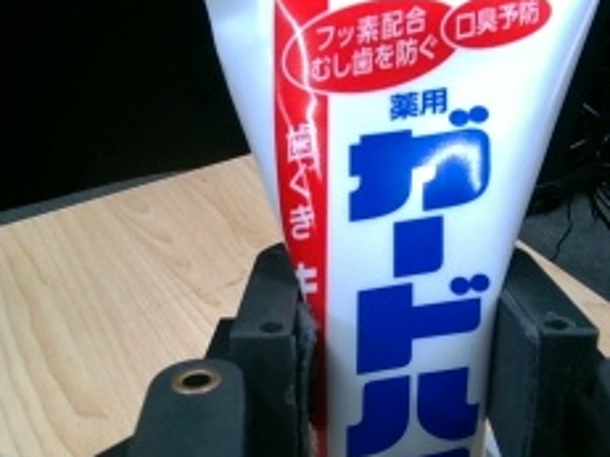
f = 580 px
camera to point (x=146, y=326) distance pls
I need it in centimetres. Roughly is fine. 39
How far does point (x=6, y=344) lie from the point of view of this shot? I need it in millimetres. 377
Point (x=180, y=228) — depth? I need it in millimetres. 475
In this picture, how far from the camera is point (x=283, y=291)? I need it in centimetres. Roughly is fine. 8
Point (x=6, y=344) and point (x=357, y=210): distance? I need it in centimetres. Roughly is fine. 37
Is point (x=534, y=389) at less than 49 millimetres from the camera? nope
